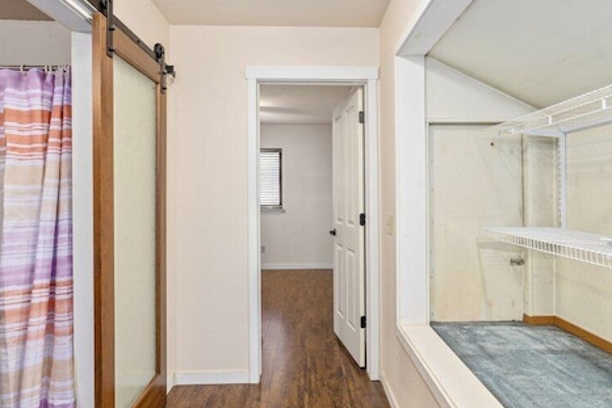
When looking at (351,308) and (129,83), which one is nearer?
(129,83)

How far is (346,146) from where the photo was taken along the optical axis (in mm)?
3197

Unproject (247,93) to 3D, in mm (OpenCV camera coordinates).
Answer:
(-386, -735, 2722)

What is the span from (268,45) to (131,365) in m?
2.08

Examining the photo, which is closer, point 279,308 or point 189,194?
point 189,194

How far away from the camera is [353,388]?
2.58 m

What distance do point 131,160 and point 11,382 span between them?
1125 millimetres

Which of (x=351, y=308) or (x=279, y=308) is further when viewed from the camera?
(x=279, y=308)

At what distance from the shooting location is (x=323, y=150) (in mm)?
6894

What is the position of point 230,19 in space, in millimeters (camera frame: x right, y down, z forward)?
(-479, -1182, 2615)

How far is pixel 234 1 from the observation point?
239 cm

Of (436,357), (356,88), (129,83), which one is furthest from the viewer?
(356,88)

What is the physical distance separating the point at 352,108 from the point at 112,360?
220 centimetres

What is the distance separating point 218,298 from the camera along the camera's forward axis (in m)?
2.73

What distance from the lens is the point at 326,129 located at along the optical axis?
6.88 metres

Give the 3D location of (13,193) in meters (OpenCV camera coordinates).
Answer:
(-1.29, -0.05, 1.84)

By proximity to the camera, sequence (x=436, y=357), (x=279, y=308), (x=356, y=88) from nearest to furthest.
(x=436, y=357) → (x=356, y=88) → (x=279, y=308)

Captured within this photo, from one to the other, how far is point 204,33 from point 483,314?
2451mm

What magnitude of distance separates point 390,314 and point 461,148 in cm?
103

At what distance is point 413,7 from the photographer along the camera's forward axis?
1812 mm

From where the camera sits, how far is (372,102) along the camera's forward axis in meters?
2.70

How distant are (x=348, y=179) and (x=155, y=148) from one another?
1427mm

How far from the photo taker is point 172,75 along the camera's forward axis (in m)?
2.63
